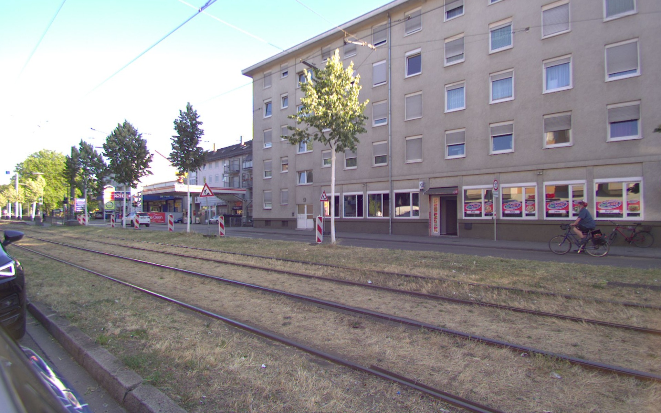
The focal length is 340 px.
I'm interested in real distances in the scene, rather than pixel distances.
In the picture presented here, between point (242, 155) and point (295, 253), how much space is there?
164 ft

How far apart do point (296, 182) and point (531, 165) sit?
56.2 feet

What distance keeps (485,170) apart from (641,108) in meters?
6.69

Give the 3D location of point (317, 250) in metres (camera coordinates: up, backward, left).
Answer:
(-1.57, -12.33, 0.30)

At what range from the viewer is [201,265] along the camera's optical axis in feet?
31.6

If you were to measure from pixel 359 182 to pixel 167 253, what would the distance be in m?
14.7

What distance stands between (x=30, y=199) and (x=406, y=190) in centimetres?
5594

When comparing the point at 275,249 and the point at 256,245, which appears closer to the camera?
the point at 275,249

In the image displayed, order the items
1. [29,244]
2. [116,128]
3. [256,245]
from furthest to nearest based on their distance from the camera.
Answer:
1. [116,128]
2. [29,244]
3. [256,245]

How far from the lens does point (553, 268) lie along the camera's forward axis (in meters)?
7.81

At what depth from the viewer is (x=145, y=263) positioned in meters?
9.82

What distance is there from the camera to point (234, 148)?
225 feet

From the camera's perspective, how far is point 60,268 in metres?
8.53

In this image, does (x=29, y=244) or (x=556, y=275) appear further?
(x=29, y=244)

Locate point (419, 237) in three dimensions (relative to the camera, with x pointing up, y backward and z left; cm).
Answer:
(-189, -2077, -568)

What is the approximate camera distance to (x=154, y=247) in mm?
15014

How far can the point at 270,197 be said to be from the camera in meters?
30.9

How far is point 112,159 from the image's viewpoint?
2509cm

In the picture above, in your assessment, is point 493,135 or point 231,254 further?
point 493,135

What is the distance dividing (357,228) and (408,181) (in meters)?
4.98

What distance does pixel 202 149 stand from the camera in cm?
2031

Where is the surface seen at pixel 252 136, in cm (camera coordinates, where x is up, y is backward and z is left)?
(637, -3247, 687)

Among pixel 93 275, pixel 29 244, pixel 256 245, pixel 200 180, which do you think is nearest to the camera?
pixel 93 275
